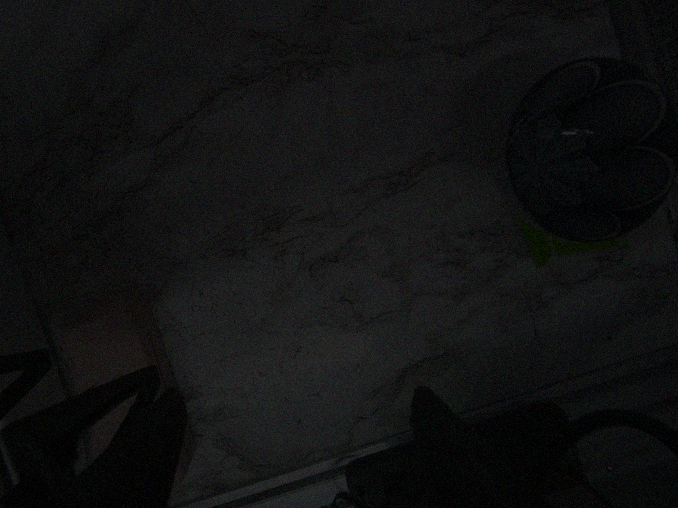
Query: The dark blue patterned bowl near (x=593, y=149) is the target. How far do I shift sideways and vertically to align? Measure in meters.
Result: It needs 0.232 m right and 0.052 m up.
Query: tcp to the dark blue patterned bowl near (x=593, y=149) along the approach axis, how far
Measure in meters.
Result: Something like 0.174 m.
